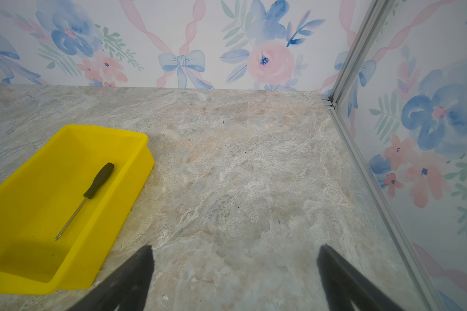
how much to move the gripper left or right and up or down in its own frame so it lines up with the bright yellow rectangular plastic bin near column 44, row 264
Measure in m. Move the gripper 0.293 m left and 0.174 m down.
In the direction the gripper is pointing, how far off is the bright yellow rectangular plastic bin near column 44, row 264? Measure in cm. 10.7 cm more.
